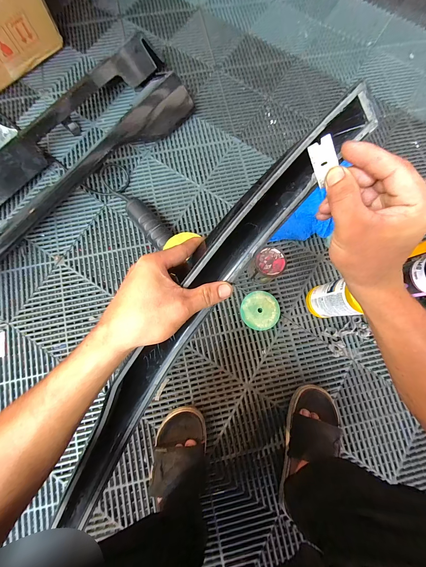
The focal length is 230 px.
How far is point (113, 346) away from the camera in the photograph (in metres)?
0.20

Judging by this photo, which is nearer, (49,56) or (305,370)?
(305,370)

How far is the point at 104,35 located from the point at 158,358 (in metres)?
1.09

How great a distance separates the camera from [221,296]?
24.1 centimetres

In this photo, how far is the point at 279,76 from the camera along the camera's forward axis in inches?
29.67

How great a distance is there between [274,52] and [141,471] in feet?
4.29

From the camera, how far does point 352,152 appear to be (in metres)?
0.20

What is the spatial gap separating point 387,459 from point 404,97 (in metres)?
1.07

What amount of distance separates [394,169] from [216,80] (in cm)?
81.4

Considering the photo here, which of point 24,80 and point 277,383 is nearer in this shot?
point 277,383

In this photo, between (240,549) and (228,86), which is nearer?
(240,549)

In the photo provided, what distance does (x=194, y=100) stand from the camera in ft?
2.39

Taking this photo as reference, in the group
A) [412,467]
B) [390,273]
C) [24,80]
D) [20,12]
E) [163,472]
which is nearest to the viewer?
[390,273]

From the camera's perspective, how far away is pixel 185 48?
76.9 centimetres

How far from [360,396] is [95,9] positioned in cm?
146.4

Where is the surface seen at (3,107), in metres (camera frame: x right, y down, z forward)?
(-0.650, -0.548, 0.711)

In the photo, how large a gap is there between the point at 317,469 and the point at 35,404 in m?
0.47

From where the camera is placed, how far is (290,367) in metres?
0.59

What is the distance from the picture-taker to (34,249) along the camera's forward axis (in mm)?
625

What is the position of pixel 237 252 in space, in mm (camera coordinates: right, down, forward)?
(27, -34, 247)

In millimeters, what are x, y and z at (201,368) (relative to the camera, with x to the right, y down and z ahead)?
(-28, 217, 583)

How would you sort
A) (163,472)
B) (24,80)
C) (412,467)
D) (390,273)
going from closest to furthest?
1. (390,273)
2. (163,472)
3. (412,467)
4. (24,80)

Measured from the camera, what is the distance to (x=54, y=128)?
68.5 cm
